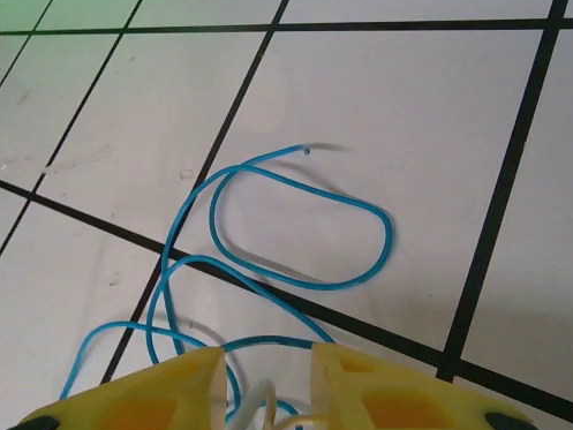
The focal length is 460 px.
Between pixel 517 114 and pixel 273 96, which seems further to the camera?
pixel 273 96

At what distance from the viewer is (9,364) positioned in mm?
177

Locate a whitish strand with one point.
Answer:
[258,410]

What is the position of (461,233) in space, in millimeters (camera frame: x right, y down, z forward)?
(46, 5, 122)

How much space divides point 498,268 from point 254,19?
5.51 inches

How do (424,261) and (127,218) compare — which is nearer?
(424,261)

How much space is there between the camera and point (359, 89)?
0.505 ft

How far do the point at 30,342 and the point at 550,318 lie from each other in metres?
0.179

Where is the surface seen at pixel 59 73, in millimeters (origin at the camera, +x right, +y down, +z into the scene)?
(-131, -82, 251)

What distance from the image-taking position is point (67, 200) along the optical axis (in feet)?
0.661

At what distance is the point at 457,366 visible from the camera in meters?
0.111

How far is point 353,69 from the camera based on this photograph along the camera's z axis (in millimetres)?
158

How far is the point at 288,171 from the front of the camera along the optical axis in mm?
154

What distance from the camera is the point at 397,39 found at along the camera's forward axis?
15.5cm

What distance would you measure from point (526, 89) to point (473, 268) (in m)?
0.053

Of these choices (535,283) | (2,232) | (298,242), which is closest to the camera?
(535,283)

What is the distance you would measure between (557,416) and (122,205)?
157mm

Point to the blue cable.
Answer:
[302, 220]

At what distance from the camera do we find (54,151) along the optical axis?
0.728 ft
